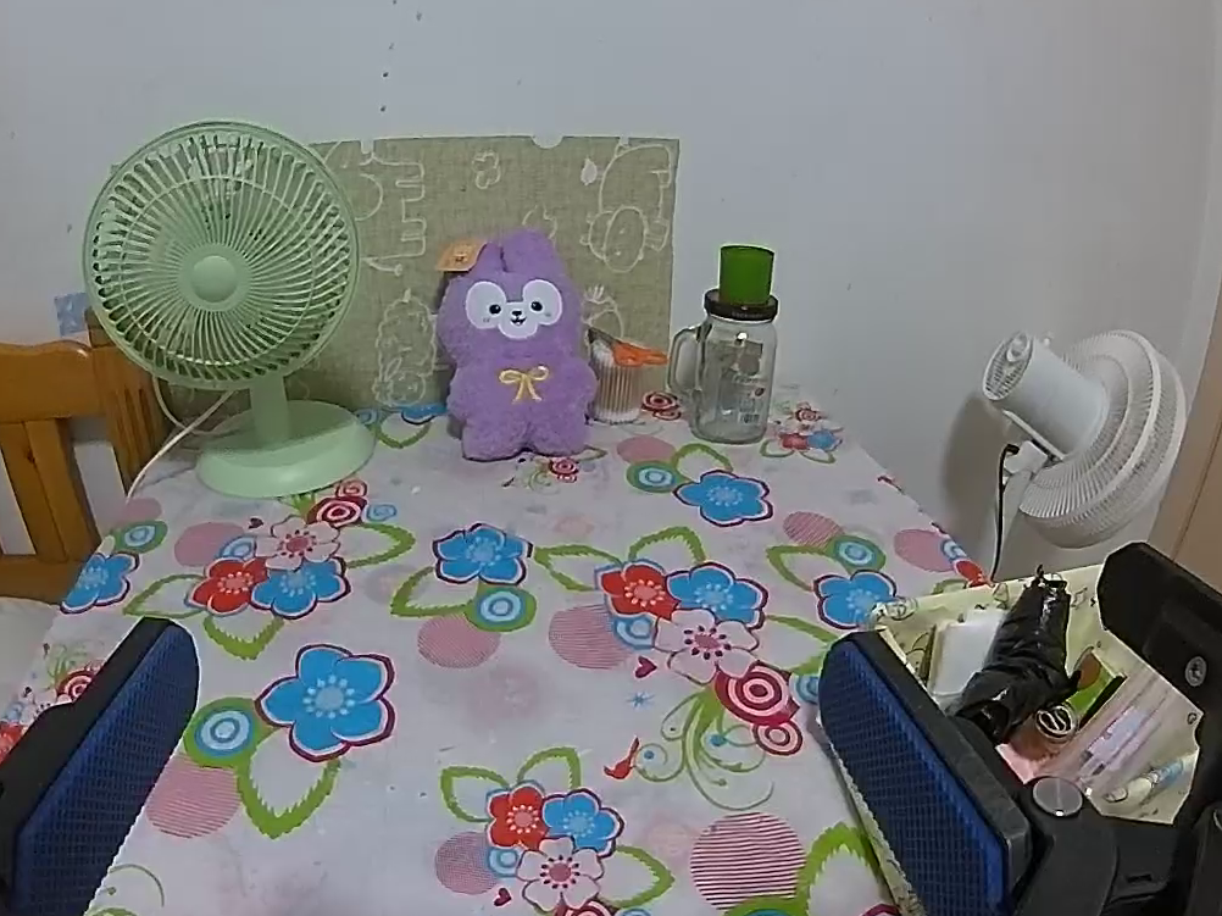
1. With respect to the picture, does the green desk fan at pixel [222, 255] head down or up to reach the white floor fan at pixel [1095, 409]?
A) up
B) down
B) down
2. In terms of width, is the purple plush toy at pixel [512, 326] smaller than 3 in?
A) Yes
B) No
B) No
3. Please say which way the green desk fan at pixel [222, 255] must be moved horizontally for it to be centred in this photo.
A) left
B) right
B) right
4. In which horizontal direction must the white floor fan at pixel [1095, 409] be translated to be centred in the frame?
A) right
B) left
B) left
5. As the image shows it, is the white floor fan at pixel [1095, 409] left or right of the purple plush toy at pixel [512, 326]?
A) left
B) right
B) right
